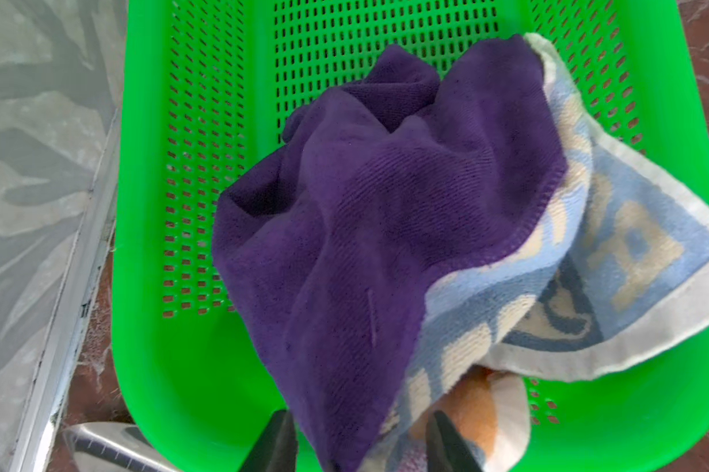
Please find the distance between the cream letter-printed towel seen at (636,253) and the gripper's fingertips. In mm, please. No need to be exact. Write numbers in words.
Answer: One hundred thirty-seven millimetres.
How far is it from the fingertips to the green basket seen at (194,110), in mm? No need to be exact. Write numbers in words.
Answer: Two hundred five millimetres.
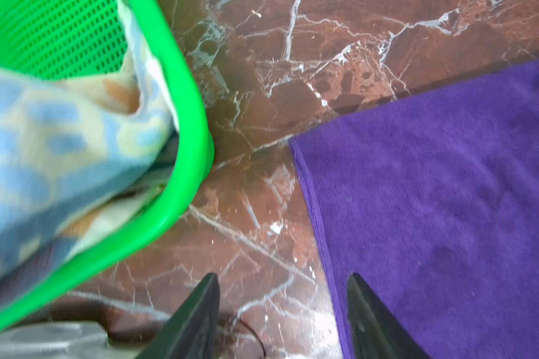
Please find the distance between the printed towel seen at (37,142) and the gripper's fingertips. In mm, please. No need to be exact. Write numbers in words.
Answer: One hundred twenty-three millimetres.
